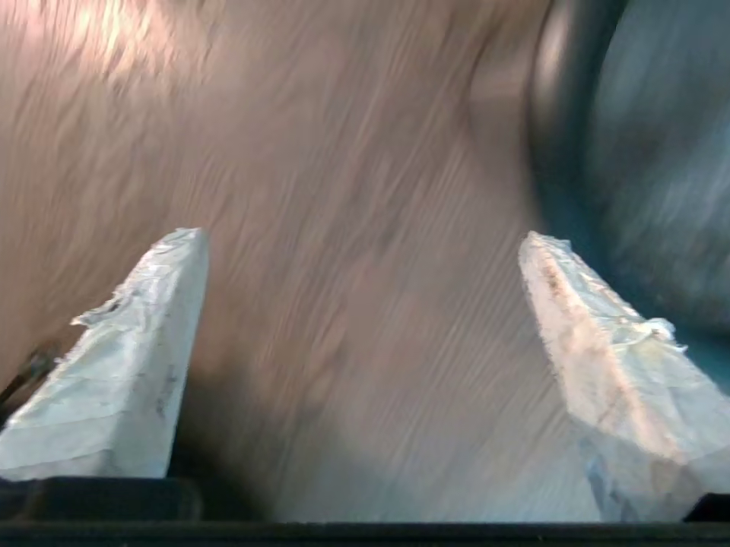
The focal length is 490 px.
A string stretched from the spot at (195, 404) to the bin seen at (689, 153) would measure 61.6 cm.
The distance of the spot at (714, 131) from the spot at (341, 415) is about 47.9 cm.
The distance from the spot at (431, 176) to the spot at (247, 327) is 28.1 cm.
Weighing the bin seen at (689, 153) against the spot at (195, 404) for camera distance, the nearer is the bin seen at (689, 153).
From where the picture was taken, the spot at (247, 327) is about 59.2 cm away.
From the viewpoint of this photo, the spot at (71, 165) is 56.9 cm away.
In this image, the depth of the spot at (714, 131) is roughly 46.8 cm.
